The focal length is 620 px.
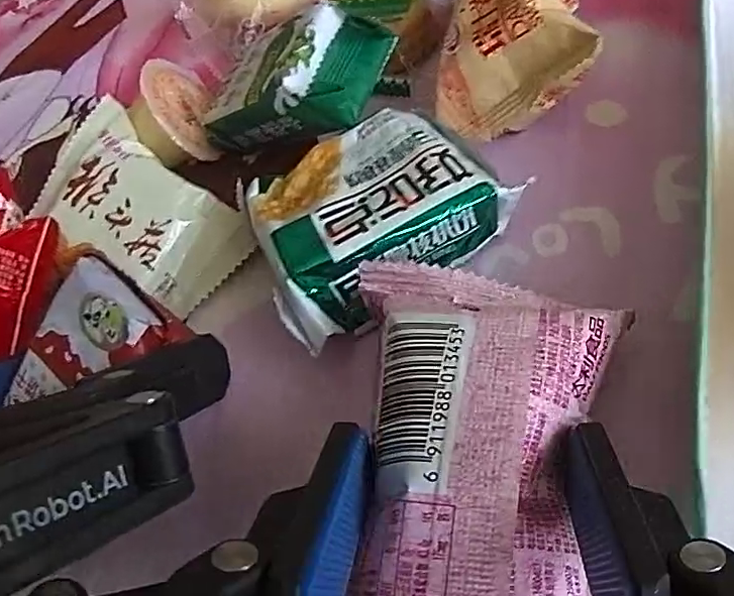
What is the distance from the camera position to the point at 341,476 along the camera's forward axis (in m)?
0.099

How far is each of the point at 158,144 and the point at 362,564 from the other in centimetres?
16.3

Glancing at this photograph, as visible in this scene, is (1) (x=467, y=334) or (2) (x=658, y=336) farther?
(2) (x=658, y=336)

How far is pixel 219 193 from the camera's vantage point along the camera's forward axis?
0.729 ft

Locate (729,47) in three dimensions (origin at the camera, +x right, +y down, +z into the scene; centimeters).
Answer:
(13.2, -9.4, 18.9)

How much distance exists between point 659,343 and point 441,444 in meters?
0.069

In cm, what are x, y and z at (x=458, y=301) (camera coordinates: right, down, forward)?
(2.0, 0.1, 13.4)

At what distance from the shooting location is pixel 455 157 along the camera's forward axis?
0.161m

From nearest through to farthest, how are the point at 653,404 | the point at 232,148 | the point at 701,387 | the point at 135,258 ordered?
the point at 701,387 → the point at 653,404 → the point at 135,258 → the point at 232,148

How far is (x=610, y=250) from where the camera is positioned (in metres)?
0.161

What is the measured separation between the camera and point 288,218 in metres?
0.168

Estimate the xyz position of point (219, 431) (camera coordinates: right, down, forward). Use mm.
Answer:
(-42, 37, 167)

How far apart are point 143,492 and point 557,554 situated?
7.3 cm

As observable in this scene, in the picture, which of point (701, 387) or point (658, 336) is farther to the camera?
point (658, 336)

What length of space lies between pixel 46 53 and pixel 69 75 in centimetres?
5.0

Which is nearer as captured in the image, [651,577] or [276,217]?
[651,577]

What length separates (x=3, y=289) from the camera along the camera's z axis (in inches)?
6.89

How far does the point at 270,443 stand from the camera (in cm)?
16.1

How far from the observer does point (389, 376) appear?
4.94 inches

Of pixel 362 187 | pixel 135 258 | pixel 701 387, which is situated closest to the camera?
pixel 701 387

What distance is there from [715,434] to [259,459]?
0.114 meters

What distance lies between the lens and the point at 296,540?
84mm
